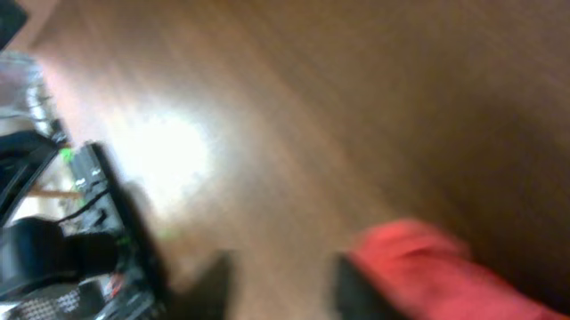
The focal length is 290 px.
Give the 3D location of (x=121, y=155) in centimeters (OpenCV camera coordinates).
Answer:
(-26.8, -0.6, 48.0)

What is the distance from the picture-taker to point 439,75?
0.29 m

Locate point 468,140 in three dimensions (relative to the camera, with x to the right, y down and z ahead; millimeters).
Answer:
(180, -17, 277)

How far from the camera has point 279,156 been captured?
1.179ft

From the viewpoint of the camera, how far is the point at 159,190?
1.427 ft

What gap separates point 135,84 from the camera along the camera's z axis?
0.49 meters

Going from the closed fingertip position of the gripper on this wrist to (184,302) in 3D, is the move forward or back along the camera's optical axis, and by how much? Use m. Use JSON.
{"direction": "back", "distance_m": 0.035}

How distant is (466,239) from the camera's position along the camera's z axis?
0.880 feet

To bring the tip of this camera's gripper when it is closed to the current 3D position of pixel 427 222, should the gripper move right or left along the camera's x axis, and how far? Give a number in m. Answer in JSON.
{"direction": "right", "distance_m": 0.143}

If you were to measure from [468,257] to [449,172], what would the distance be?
8.1 centimetres

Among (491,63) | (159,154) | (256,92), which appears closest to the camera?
(491,63)

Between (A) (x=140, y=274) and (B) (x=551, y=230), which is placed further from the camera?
(A) (x=140, y=274)

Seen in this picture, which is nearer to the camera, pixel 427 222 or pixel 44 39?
pixel 427 222

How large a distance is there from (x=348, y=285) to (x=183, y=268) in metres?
0.38

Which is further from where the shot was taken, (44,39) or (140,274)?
(44,39)

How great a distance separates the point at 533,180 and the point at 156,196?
0.45 m

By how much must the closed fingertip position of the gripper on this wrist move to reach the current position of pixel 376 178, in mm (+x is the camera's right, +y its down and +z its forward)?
(100, -14, 214)

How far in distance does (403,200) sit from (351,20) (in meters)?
0.22

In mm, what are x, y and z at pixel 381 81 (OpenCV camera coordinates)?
(109, -86, 317)

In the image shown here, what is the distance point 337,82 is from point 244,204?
0.19 m

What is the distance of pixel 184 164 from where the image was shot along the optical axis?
0.42 metres

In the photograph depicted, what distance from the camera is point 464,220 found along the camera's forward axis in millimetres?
270

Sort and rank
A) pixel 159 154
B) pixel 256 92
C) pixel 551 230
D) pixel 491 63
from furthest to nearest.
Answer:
pixel 159 154
pixel 256 92
pixel 491 63
pixel 551 230

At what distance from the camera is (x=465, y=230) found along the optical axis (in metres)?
0.27

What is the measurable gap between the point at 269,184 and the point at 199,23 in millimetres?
276

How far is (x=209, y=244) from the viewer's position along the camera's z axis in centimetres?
38.7

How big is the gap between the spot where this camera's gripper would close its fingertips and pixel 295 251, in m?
0.25
